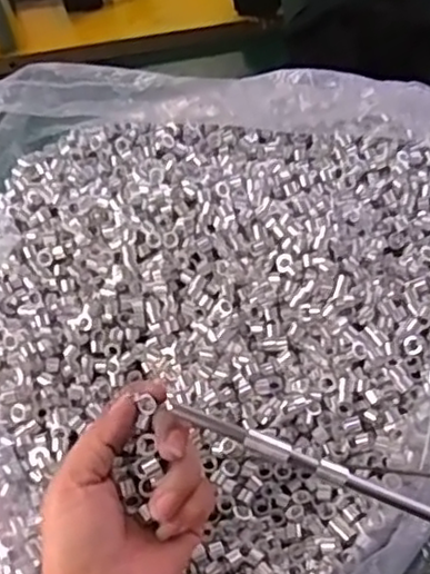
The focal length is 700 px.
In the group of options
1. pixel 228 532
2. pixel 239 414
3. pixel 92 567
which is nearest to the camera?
pixel 92 567

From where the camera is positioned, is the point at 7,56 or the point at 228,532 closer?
the point at 228,532

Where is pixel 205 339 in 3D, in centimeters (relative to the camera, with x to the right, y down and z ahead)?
(-0.7, 3.9, 51.8)

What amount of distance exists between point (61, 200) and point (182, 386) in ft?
0.59

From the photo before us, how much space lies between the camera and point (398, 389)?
17.53 inches

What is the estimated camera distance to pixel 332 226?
20.01 inches

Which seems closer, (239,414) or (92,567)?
(92,567)

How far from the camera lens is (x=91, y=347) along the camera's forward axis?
1.721 ft

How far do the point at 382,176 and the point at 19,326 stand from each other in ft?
0.96

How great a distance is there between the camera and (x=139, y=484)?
1.238ft

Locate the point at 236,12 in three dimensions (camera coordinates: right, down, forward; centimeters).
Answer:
(2.3, -29.0, 77.7)

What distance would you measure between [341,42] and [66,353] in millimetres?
400

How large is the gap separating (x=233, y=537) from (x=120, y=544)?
9.8 cm

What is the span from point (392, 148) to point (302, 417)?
230 millimetres

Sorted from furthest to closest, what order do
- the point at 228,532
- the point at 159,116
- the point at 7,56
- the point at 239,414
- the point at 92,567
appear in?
the point at 7,56
the point at 159,116
the point at 239,414
the point at 228,532
the point at 92,567

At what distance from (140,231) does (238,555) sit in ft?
0.81

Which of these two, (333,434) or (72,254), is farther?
(72,254)

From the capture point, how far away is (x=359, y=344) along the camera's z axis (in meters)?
0.47

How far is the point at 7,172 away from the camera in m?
0.60

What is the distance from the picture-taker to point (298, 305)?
19.72 inches

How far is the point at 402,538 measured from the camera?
1.314 ft

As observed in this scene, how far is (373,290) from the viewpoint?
48.4cm

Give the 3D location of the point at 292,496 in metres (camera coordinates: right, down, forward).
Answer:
(0.050, 0.134, 0.439)
